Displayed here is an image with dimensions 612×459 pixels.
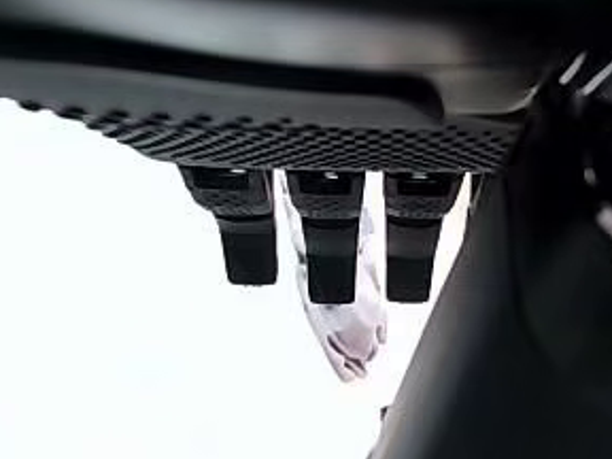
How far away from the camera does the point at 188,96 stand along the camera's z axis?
7.4cm

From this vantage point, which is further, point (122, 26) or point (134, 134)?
point (134, 134)

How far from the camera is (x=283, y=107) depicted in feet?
0.227

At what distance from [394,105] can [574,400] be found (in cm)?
3.3

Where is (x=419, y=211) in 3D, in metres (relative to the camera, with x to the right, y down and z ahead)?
(0.027, -0.004, 0.153)

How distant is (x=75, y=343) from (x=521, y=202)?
2.049 ft

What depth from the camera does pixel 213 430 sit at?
2.067 ft

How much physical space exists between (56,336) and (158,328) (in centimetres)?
9.2

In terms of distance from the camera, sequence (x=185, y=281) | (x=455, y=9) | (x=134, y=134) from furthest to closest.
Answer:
(x=185, y=281) > (x=134, y=134) > (x=455, y=9)

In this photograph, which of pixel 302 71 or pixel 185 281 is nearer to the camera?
pixel 302 71

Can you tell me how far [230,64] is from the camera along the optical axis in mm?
65

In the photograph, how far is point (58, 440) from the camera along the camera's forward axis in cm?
63.0

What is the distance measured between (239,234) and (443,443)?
0.134 metres

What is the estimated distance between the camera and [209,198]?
17.1 centimetres

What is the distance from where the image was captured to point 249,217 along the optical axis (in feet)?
0.590

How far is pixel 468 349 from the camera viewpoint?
0.063 meters

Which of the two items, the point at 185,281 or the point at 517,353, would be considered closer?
the point at 517,353

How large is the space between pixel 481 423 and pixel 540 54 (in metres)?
0.035

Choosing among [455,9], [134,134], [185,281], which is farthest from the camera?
[185,281]

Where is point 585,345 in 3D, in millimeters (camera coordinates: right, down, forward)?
(25, 10, 55)

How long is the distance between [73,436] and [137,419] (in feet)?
0.199

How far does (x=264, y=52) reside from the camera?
0.197 ft

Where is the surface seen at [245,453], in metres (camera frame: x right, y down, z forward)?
(-0.060, 0.222, 0.632)
